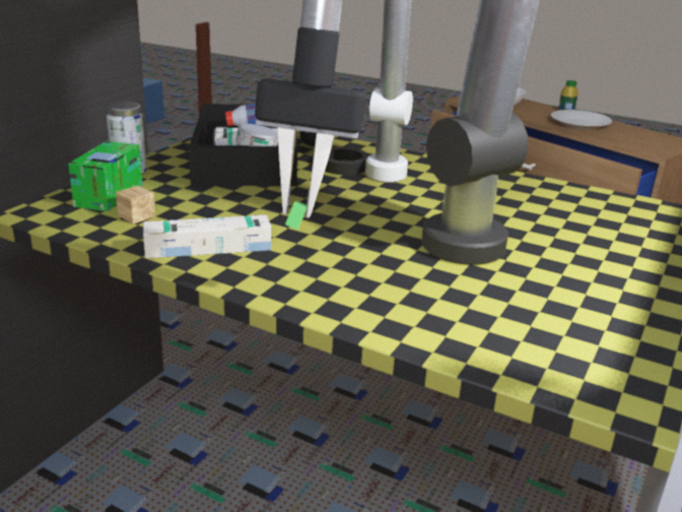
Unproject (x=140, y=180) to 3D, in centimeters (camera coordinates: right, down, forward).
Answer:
(-37.1, -14.0, 135.1)

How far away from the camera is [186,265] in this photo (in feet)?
3.561

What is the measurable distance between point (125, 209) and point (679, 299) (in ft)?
2.805

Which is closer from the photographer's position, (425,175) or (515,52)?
(515,52)

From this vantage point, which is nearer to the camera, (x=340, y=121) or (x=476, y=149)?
(x=340, y=121)

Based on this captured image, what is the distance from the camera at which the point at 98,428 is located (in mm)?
2064

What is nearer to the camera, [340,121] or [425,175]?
[340,121]

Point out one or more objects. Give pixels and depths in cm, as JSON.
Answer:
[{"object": "can", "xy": [256, 135], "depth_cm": 141.9}, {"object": "box", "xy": [206, 236], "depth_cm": 110.7}, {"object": "cube", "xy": [135, 204], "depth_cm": 119.8}]

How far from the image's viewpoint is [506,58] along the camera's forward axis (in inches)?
39.62

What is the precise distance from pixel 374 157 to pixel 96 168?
20.86 inches

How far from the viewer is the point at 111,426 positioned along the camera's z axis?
2.074 metres

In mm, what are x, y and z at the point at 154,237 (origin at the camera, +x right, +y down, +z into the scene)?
(-277, -28, 1088)

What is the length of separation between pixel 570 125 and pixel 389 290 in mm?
1273

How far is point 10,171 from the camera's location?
1.606 m

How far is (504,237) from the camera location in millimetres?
1148

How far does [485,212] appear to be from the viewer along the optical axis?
112.7 centimetres

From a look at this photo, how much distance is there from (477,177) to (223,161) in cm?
50.0

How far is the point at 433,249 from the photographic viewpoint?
1.146m
